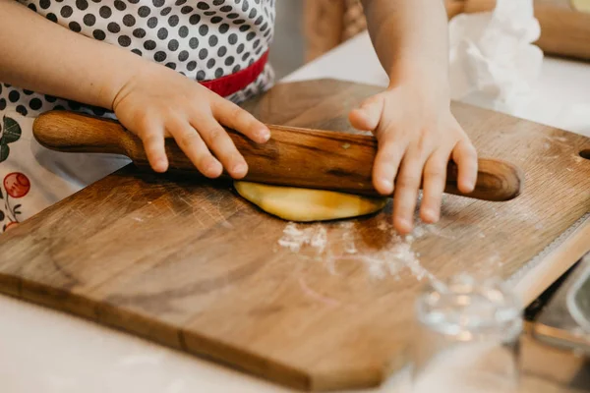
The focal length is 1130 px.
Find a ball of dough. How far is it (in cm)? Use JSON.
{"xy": [307, 202], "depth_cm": 84.4}
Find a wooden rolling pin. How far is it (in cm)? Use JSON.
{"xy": [268, 158], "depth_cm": 85.8}
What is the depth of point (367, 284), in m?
0.763
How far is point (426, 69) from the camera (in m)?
0.934
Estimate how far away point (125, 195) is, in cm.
87.3
